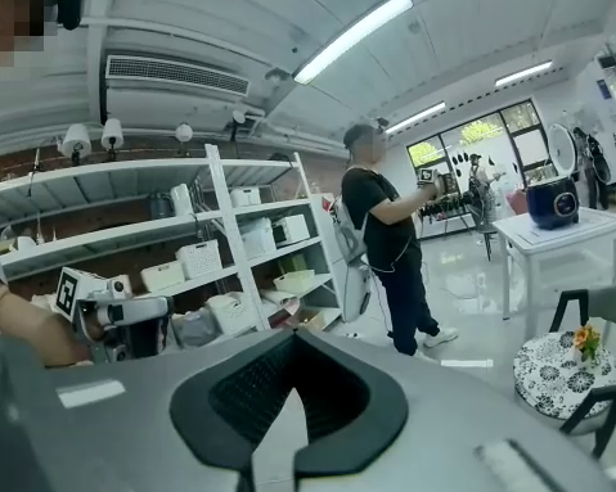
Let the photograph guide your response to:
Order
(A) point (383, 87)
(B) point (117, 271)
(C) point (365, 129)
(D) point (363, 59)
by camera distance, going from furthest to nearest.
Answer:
(A) point (383, 87)
(D) point (363, 59)
(B) point (117, 271)
(C) point (365, 129)

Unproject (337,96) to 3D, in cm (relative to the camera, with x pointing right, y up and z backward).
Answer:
(46.4, 221.0, -244.7)

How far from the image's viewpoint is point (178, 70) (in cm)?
102.8

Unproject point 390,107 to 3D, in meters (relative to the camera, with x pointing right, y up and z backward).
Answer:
(1.491, 2.440, -2.871)

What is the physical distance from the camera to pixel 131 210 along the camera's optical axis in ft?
4.457

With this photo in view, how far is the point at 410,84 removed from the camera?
238.0cm

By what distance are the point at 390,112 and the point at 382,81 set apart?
0.759 metres

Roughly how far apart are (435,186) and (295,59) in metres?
1.978

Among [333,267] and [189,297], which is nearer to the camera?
[189,297]

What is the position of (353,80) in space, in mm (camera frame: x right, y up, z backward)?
(642, 2248, -2128)

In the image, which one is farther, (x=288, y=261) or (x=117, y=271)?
(x=288, y=261)

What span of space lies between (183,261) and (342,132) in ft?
12.720

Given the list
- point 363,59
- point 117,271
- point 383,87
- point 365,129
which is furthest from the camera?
point 383,87

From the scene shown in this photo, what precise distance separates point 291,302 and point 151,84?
2.195 metres

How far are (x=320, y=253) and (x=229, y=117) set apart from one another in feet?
6.057

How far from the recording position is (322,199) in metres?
2.300

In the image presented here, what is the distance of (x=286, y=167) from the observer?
1.958 meters

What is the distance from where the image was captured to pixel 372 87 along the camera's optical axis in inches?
93.48

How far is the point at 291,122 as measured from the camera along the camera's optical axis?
284.9 centimetres

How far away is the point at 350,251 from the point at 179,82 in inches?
74.22

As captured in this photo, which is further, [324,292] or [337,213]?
[324,292]

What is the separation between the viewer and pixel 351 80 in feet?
6.958

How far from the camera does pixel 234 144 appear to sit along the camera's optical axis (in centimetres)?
228.2
